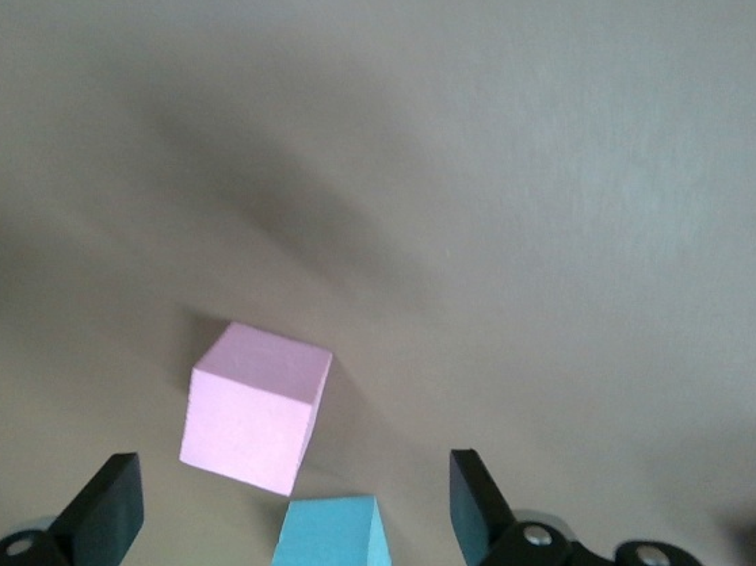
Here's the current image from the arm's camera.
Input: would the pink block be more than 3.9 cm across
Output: yep
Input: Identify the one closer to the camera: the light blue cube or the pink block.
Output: the pink block
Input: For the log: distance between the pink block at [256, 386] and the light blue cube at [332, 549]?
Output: approx. 12.1 cm
